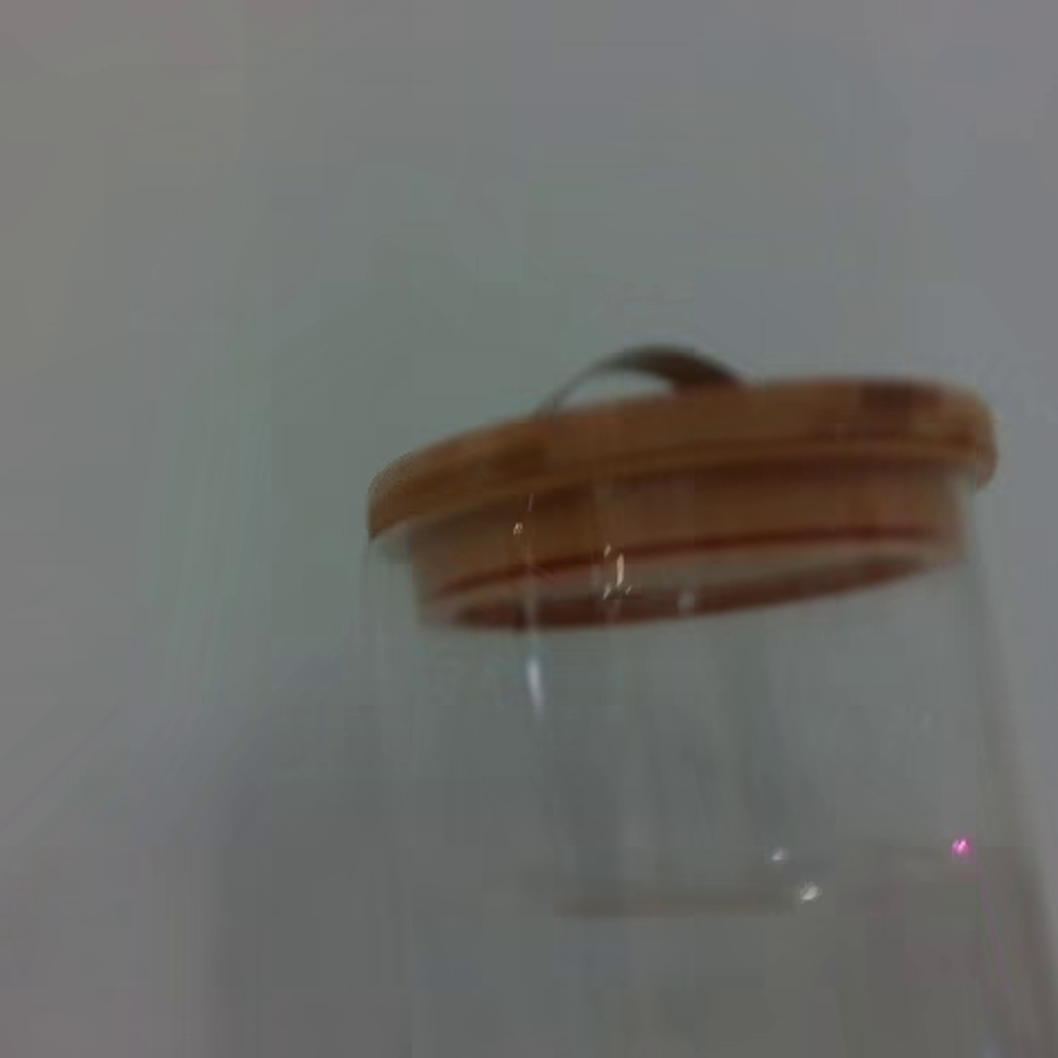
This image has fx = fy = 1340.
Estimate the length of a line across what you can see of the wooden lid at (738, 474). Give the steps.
Physical size ≈ 13.8 cm
Edge pixels: (369, 509), (992, 451)
Apparent size = √((992 - 369)² + (509 - 451)²) = 626 px
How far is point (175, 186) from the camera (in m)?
0.46
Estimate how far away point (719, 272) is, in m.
0.47
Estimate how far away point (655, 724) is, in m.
0.37
